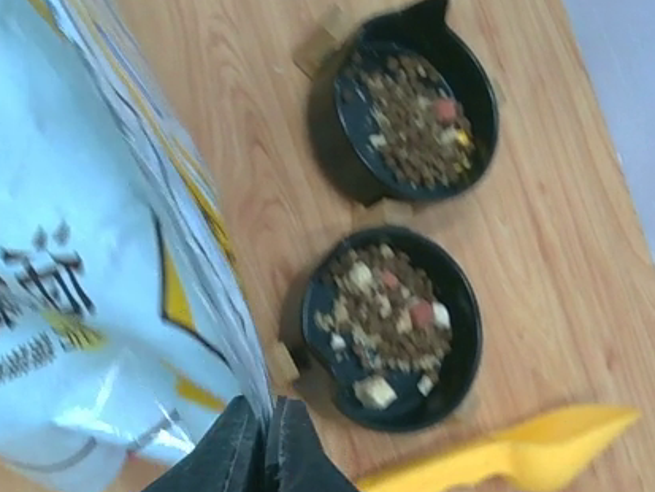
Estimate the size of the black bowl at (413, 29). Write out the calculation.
Physical size: about 12.3 cm
Opposite edges: (366, 22), (432, 200)
Size in pixels = sqrt((432 - 366)^2 + (200 - 22)^2) = 190 px
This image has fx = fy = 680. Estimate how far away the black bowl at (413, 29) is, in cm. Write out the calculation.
Depth = focal length * physical size / size in pixels = 680 * 12.3 / 190 = 44.0 cm
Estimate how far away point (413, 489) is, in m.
0.429
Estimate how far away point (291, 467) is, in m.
0.100
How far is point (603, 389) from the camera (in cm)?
54.5
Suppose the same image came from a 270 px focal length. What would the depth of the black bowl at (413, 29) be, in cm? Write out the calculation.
Depth = focal length * physical size / size in pixels = 270 * 12.3 / 190 = 17.5 cm
